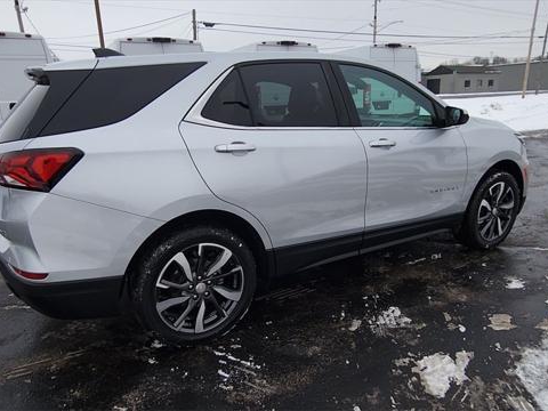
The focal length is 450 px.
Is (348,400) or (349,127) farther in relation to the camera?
(349,127)

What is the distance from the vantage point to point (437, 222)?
3876 millimetres

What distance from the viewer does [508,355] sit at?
2.72 metres

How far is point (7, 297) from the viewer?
3696 millimetres

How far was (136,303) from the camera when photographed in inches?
103

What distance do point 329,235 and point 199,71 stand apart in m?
1.41

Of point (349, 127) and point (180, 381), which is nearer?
point (180, 381)

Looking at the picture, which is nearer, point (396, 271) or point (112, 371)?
point (112, 371)

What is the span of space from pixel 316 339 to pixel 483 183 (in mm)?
2277

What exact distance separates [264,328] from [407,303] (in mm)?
1115

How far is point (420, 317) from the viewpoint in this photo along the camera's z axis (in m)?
3.19

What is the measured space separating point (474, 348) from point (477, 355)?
70 millimetres

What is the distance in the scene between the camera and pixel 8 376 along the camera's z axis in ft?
8.71

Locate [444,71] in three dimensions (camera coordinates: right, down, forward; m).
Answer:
(23.66, -18.60, 62.90)

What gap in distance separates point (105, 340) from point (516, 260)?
140 inches

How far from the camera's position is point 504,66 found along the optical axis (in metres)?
66.8

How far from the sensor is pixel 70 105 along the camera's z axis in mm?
2491

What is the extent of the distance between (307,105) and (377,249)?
128 cm

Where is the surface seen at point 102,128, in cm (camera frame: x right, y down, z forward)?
(-94, -42, 246)

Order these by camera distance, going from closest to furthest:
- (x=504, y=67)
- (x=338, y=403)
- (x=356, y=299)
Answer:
(x=338, y=403) → (x=356, y=299) → (x=504, y=67)

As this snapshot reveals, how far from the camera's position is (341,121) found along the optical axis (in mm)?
3211

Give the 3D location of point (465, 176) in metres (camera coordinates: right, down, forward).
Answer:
(1.65, -0.25, 3.91)

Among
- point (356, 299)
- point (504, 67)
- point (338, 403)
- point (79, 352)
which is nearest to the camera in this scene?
point (338, 403)
